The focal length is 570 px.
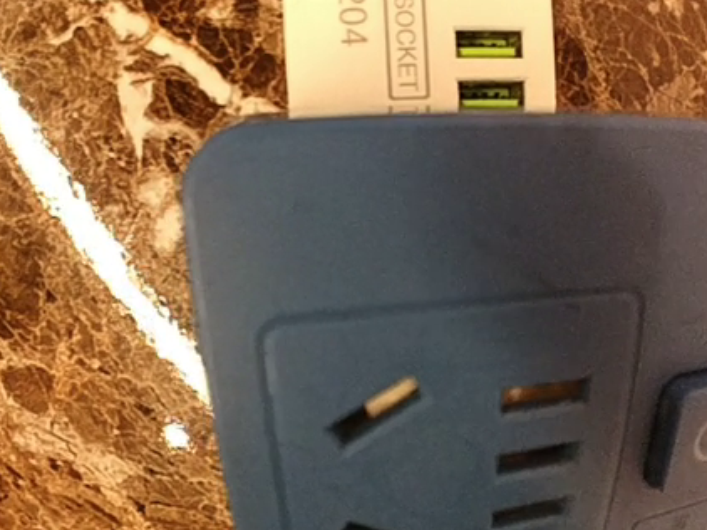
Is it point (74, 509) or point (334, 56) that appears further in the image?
point (74, 509)

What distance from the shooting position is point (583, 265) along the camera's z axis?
0.04 metres

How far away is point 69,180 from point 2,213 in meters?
0.02

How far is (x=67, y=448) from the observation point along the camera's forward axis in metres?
0.15

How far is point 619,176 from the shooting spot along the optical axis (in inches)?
1.57

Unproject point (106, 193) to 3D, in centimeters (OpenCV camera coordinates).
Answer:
(-6.0, -1.7, 12.9)

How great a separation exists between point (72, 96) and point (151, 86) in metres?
0.02

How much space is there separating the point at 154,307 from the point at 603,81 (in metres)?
0.12

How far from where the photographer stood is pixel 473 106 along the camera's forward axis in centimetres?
9.7

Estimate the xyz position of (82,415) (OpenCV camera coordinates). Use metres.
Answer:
(-0.075, 0.041, 0.144)

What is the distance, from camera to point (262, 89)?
0.411ft

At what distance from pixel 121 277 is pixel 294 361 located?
10.7 centimetres

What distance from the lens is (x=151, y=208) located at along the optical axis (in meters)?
0.13

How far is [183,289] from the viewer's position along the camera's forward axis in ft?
0.45

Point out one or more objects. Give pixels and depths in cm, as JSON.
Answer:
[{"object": "blue socket adapter", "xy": [503, 393], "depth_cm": 4.5}]

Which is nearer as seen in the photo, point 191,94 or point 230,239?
point 230,239

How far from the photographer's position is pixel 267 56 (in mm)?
123

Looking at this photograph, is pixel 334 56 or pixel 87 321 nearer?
pixel 334 56
